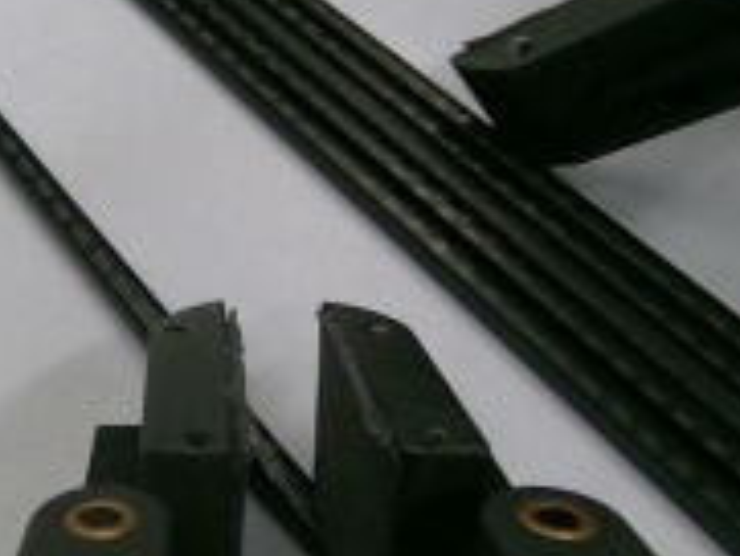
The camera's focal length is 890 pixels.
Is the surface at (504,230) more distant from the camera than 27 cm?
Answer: No
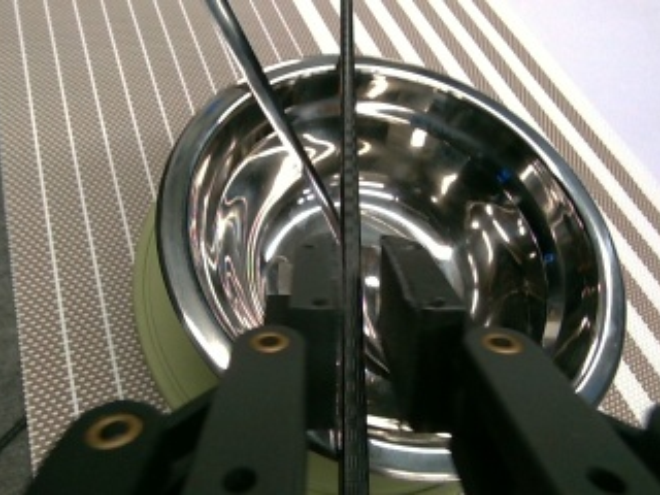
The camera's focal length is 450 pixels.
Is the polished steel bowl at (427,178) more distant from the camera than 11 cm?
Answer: Yes
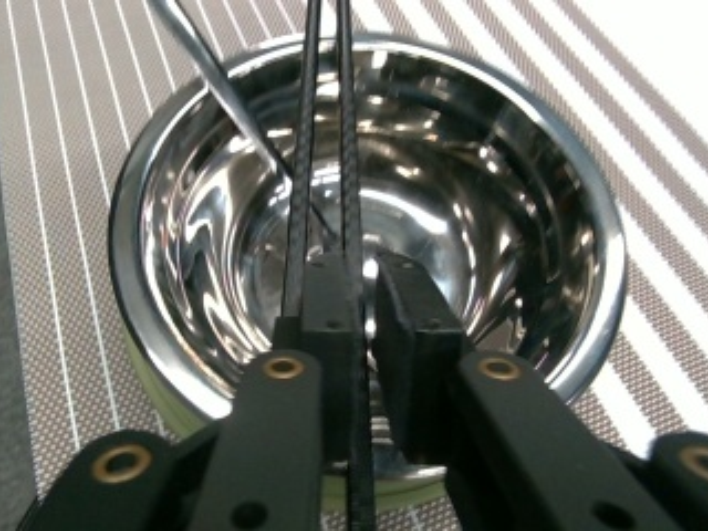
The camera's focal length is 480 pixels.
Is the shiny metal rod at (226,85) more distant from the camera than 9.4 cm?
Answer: Yes
